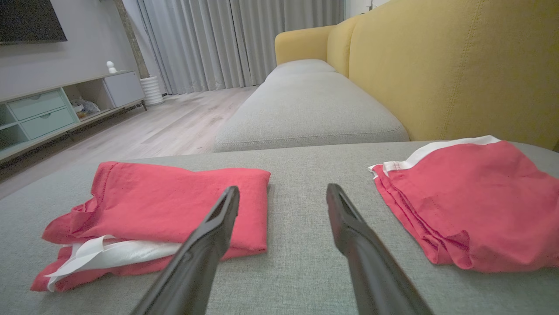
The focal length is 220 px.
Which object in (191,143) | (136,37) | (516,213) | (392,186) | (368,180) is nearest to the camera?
(516,213)

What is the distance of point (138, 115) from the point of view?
2.508 meters

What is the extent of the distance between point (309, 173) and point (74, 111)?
2426 millimetres

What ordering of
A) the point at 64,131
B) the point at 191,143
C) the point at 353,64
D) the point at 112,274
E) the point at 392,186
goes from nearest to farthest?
the point at 112,274
the point at 392,186
the point at 353,64
the point at 191,143
the point at 64,131

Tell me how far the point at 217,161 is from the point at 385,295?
1.197 feet

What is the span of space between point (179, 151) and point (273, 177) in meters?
1.325

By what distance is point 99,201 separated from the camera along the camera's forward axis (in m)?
0.237

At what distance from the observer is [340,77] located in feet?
3.758

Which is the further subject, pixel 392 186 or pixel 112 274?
pixel 392 186

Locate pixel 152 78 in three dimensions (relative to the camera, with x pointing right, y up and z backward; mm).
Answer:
(-1687, 1290, -2824)

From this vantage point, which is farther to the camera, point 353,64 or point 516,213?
point 353,64

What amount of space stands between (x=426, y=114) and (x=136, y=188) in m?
0.615

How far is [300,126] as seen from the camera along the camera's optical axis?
58.5cm

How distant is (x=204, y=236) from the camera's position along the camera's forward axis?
7.6cm

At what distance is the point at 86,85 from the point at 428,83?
2937 mm

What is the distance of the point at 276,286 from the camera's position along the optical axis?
173 mm

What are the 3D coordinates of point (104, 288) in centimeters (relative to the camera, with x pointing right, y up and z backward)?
(-15.8, -10.2, -18.9)

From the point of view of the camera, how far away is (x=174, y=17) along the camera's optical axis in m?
3.048

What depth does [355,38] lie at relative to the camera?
1208 millimetres

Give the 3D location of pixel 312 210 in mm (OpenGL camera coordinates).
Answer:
(36, -39, -238)

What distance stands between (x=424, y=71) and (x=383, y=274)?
0.624 metres

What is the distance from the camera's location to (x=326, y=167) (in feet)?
1.049
